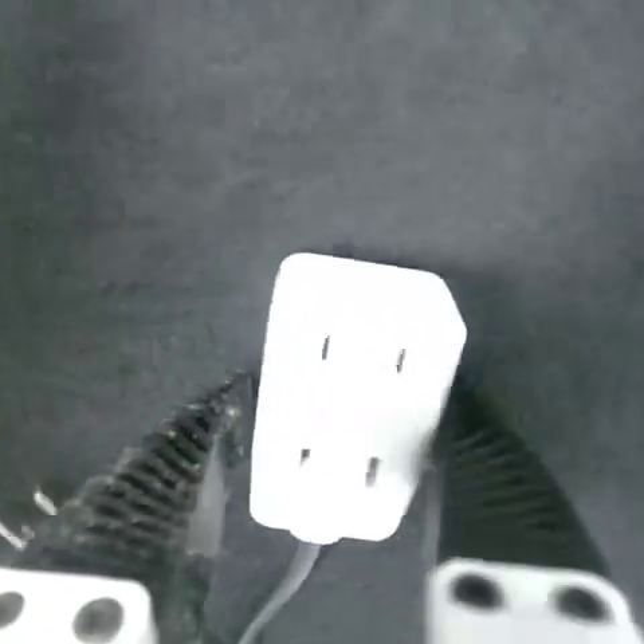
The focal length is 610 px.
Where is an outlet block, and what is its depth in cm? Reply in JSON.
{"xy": [354, 395], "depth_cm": 10.2}
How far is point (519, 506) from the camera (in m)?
0.091
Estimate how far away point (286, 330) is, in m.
0.096
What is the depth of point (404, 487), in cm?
11.0
